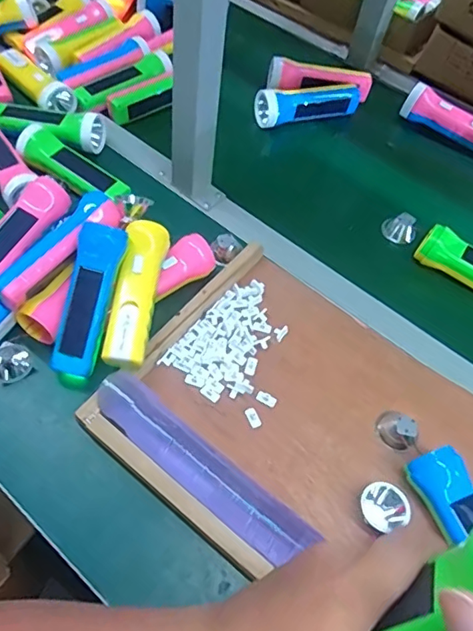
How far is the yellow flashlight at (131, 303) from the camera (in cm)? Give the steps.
Edge pixels: (150, 220), (122, 367)
Physical size ≈ 15.7 cm
Size in the image = √((150 - 122)² + (367 - 220)²) = 150 px
Focal length ≈ 530 px
Distance from the camera = focal length × physical size / size in the image = 530 × 15.7 / 150 = 55.5 cm
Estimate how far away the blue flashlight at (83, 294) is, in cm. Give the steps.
Edge pixels: (106, 226), (66, 384)
Physical size ≈ 16.8 cm
Size in the image = √((106 - 66)² + (384 - 226)²) = 163 px
Distance from the camera = focal length × physical size / size in the image = 530 × 16.8 / 163 = 54.6 cm
